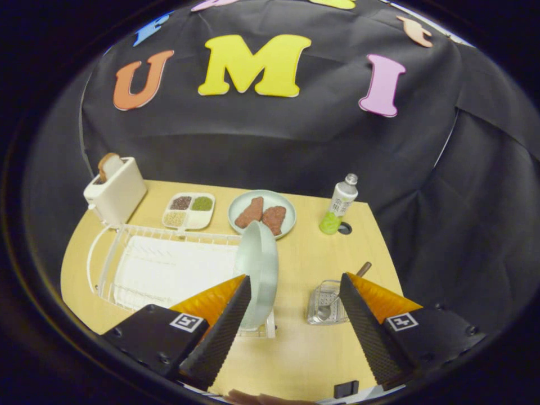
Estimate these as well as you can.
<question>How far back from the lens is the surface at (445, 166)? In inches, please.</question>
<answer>about 19.8 in</answer>
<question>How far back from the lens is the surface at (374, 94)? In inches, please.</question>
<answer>about 16.8 in</answer>
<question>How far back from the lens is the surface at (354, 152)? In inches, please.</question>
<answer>about 23.8 in</answer>
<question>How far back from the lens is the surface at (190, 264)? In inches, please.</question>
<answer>about 15.5 in</answer>
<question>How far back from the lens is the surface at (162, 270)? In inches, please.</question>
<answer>about 14.4 in</answer>
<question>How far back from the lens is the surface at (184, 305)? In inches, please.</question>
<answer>about 3.4 in</answer>
